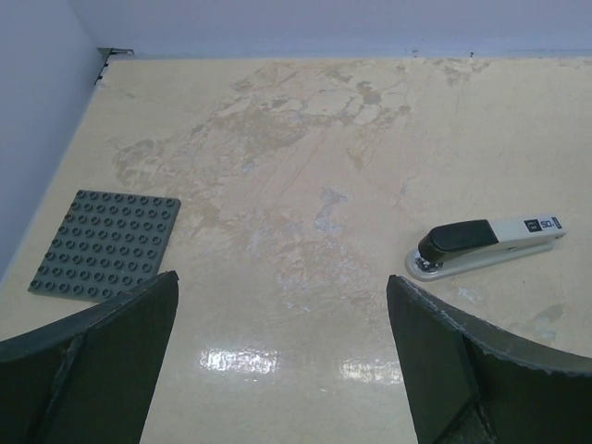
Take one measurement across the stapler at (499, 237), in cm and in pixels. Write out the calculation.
Physical size ≈ 15.1 cm
Opposite edges: (405, 260), (561, 223)
Size in pixels = √((561 − 405)² + (260 − 223)²) = 160 px
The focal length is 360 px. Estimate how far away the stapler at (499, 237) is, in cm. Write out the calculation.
Depth = focal length × physical size ÷ size in pixels = 360 × 15.1 ÷ 160 = 34.0 cm
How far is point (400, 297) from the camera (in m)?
0.132
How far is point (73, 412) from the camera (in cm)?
7.9
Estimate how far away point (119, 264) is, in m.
0.380
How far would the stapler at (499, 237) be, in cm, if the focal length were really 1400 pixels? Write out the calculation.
Depth = focal length × physical size ÷ size in pixels = 1400 × 15.1 ÷ 160 = 132.1 cm
